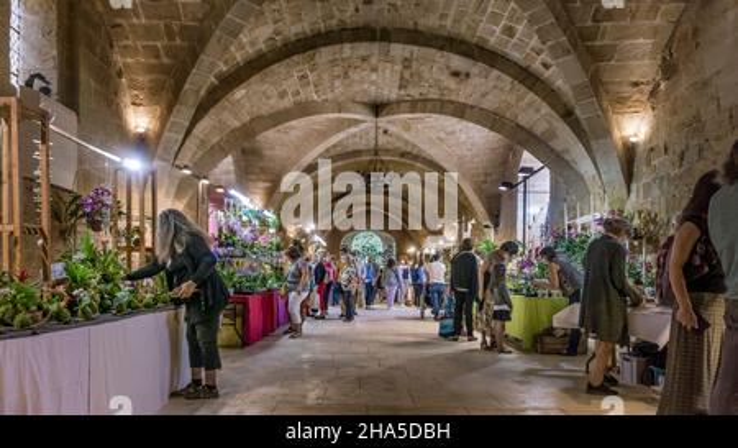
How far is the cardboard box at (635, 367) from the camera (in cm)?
527.9
